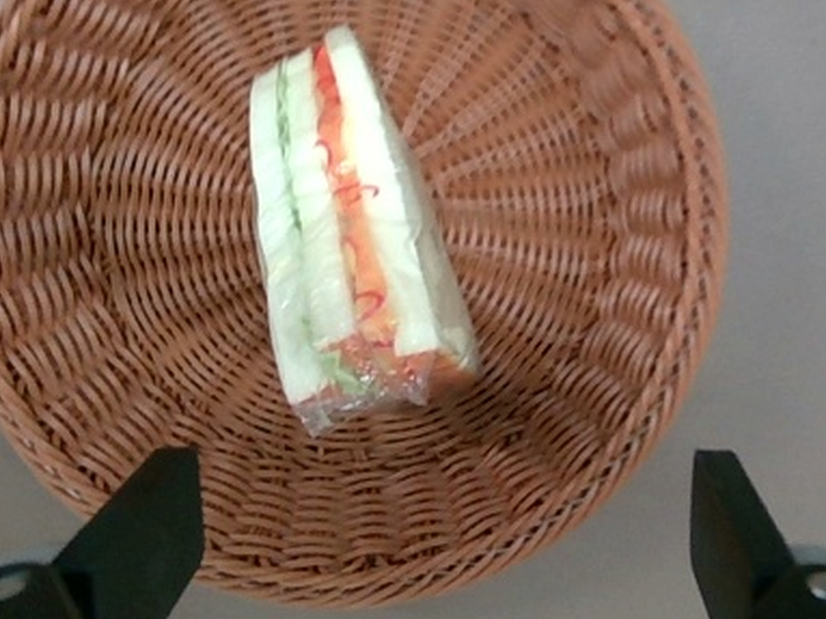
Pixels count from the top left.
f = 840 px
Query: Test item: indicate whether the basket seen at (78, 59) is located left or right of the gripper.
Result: The answer is left.
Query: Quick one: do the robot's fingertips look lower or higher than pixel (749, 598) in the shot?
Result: The robot's fingertips are higher in the shot.
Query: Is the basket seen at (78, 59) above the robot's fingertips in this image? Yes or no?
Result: Yes.
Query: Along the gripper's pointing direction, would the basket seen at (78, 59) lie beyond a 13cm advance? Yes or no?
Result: Yes.
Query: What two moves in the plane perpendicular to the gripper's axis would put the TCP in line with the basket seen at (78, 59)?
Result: The gripper should go 15.6cm left and 7.8cm up.
